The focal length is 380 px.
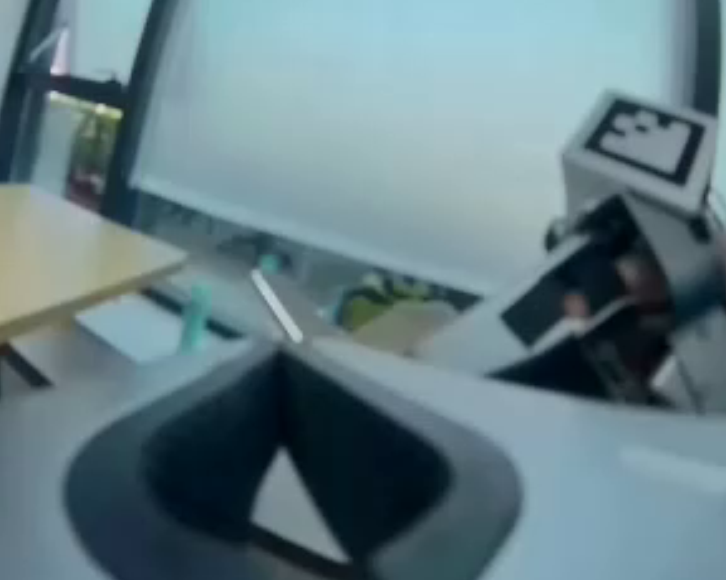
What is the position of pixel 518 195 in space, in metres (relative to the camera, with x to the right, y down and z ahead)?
(0.447, -0.246, 1.062)

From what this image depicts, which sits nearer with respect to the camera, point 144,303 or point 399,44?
point 399,44

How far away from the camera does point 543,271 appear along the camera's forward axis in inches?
6.75

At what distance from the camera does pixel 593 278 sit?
164mm

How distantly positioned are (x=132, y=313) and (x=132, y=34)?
1176 mm

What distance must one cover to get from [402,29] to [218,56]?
65.2cm

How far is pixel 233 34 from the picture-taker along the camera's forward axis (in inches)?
41.13

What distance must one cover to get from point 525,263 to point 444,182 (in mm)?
326

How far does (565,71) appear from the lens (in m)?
0.945

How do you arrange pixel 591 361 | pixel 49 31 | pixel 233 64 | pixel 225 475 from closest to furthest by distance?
pixel 225 475, pixel 591 361, pixel 233 64, pixel 49 31

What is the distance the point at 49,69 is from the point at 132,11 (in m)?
0.657

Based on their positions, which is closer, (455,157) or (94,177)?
(455,157)

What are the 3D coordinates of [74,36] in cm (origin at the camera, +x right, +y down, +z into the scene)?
(-137.2, -113.4, 118.8)

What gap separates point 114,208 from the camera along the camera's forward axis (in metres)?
1.192

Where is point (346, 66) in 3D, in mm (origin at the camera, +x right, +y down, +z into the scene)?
(-28, -671, 1027)

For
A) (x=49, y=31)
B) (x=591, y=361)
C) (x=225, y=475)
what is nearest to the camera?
(x=225, y=475)

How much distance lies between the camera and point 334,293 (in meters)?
1.283

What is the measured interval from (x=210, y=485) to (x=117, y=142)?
141.3cm

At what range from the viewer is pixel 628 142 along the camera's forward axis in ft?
0.523

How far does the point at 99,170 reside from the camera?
4.789 ft

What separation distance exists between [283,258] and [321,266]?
0.446ft

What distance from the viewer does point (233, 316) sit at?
1.291 meters

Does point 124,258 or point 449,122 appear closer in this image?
point 124,258
